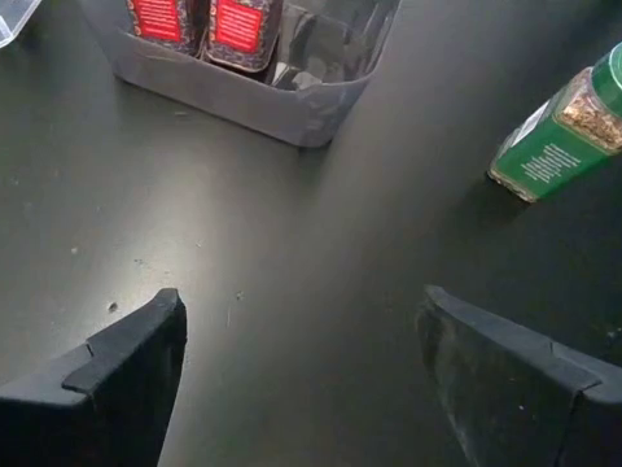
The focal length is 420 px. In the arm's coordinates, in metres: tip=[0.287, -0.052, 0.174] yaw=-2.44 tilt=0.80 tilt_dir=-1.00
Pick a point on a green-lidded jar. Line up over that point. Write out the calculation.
Green-lidded jar: pixel (613, 99)
Going straight down, the gripper lands at: (245, 381)
Gap right in the image ≈ 0.190 m
Gap up in the image ≈ 0.137 m
Image right, in the arm's axes = (cos(yaw), sin(yaw)) = (cos(-2.44), sin(-2.44)) = (-0.764, -0.645)
Image up, in the arm's axes = (-sin(yaw), cos(yaw)) = (0.645, -0.764)
Move = gap right × image right + gap up × image up = 0.190 × (-0.764, -0.645) + 0.137 × (0.645, -0.764) = (-0.057, -0.227) m
Goal = tip + move = (0.287, -0.052) + (-0.057, -0.227) = (0.230, -0.279) m
Distance to move = √((-0.057)² + (-0.227)²) = 0.234 m
Already lined up (within 0.02 m)? 0.234 ≥ 0.02, so no
